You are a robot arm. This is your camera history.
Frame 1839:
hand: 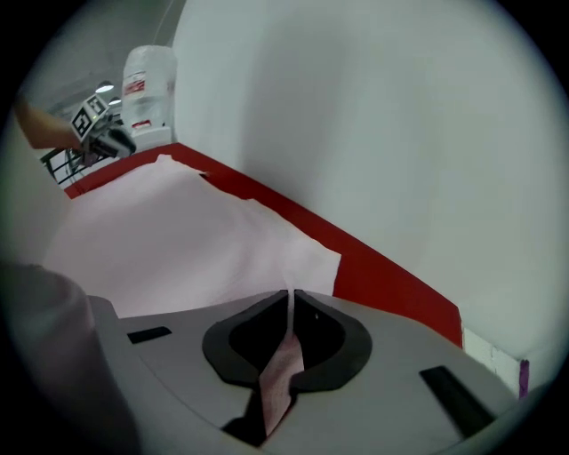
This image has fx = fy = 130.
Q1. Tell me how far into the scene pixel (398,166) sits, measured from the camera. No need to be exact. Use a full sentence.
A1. As far as I can tell, pixel (398,166) is 14 cm from the camera.

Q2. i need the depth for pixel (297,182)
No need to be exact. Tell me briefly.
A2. In camera coordinates, pixel (297,182) has a depth of 25 cm.

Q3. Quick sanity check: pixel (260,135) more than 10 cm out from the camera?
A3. yes

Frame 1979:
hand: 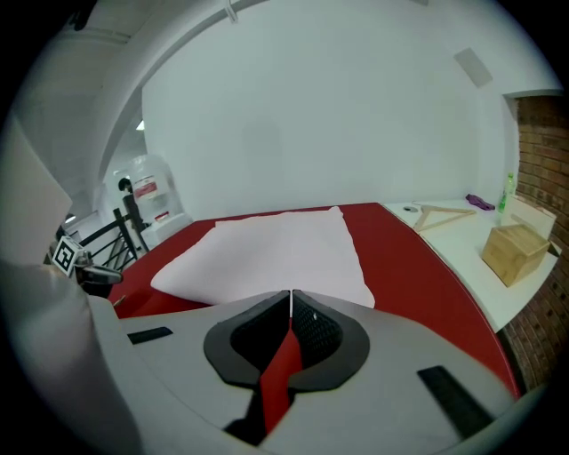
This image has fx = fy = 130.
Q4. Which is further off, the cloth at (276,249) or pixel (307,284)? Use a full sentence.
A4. Seen from the camera, of the cloth at (276,249) and pixel (307,284) the further one is the cloth at (276,249).

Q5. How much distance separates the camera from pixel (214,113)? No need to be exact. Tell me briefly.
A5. Pixel (214,113) sits 55 cm from the camera.

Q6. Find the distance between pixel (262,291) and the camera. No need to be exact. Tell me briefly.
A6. The camera depth at pixel (262,291) is 23 cm.

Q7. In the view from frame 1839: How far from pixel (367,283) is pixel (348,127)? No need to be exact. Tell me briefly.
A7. The Euclidean distance from pixel (348,127) to pixel (367,283) measures 22 cm.

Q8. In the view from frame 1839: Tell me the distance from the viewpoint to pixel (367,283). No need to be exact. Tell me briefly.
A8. The z-distance from the camera to pixel (367,283) is 16 cm.

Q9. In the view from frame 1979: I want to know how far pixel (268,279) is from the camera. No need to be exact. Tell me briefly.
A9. From the lens, pixel (268,279) is about 26 cm away.

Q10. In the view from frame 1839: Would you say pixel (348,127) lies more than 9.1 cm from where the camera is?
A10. yes

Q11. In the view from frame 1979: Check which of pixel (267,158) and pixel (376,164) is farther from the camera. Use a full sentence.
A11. Of the two, pixel (267,158) and pixel (376,164), the farther is pixel (267,158).

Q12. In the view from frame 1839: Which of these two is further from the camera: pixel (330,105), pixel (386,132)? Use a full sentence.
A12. Ranking pixel (330,105) and pixel (386,132) by depth, the farther comes out as pixel (330,105).

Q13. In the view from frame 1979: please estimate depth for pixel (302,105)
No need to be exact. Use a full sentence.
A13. The distance from the camera to pixel (302,105) comes out to 48 cm.

